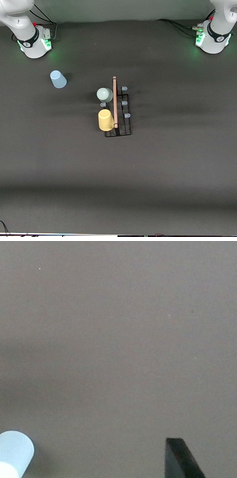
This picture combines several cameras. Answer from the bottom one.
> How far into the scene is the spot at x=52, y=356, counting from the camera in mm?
590 mm
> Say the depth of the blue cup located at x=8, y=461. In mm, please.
565 mm
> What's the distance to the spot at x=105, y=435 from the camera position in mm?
647 mm
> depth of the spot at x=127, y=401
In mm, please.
626 mm
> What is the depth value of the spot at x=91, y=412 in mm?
630 mm
